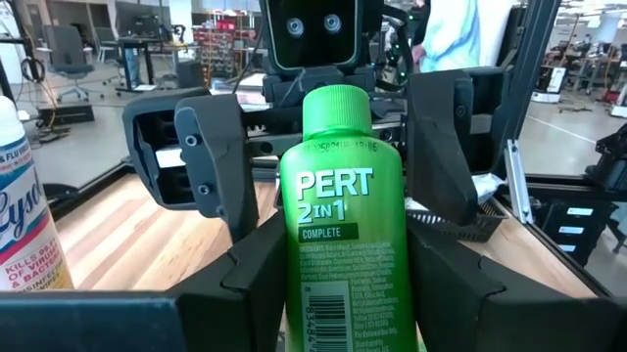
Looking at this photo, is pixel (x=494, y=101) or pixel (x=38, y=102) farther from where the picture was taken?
pixel (x=38, y=102)
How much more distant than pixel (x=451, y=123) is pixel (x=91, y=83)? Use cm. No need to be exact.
458
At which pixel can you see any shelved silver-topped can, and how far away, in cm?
no shelved silver-topped can visible
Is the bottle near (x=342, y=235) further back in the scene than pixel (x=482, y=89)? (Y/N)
N
